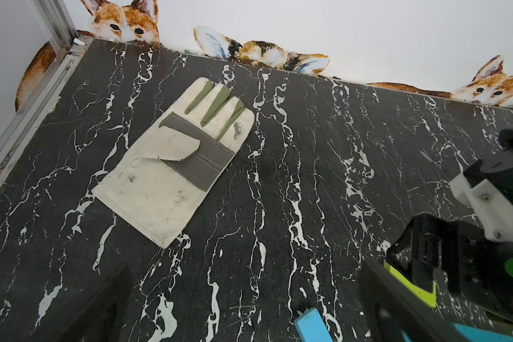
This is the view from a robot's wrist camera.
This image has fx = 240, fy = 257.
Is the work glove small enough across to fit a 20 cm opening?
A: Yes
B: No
A: Yes
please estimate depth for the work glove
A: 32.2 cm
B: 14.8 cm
A: 32.2 cm
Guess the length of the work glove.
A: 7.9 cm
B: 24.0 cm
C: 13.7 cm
B: 24.0 cm
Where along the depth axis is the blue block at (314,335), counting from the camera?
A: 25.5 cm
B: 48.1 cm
A: 25.5 cm
